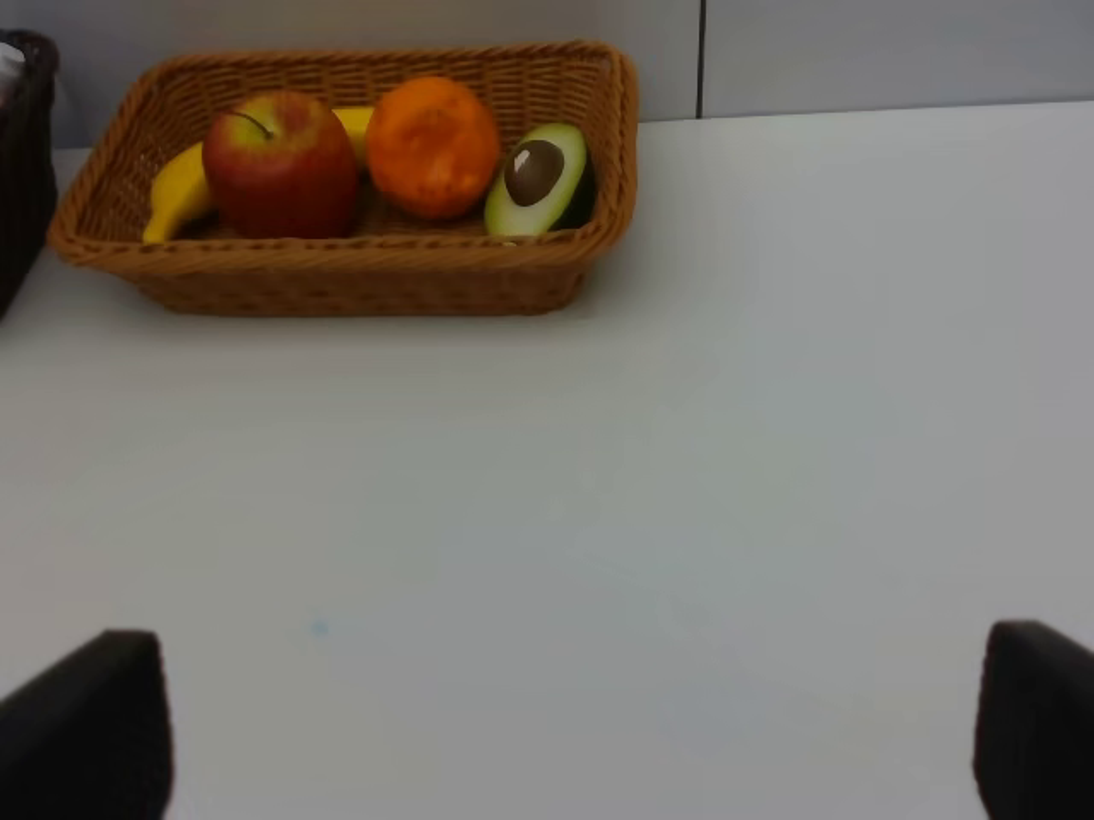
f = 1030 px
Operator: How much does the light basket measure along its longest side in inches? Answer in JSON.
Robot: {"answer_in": 11.5}
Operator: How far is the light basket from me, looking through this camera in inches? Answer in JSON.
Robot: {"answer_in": 20.2}
